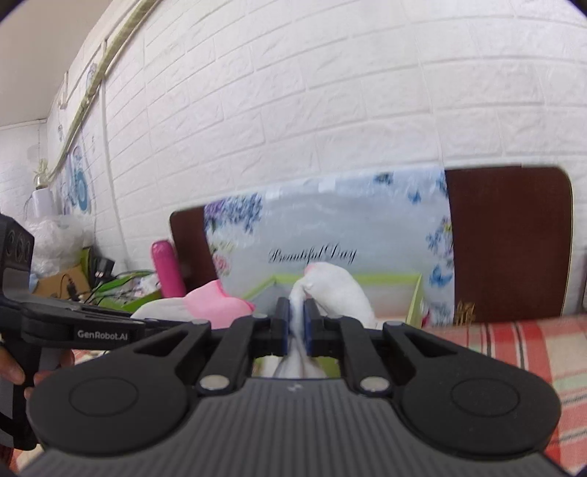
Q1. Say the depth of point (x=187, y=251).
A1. Somewhere near 66.1 cm.

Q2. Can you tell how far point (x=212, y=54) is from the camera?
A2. Roughly 48.6 cm from the viewpoint.

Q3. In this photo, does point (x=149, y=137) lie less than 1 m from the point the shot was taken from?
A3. Yes.

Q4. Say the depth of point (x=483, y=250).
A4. About 32.8 cm.

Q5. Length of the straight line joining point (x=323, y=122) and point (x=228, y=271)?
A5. That's roughly 36.7 cm.

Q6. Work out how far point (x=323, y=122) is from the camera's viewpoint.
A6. Looks like 42.5 cm.

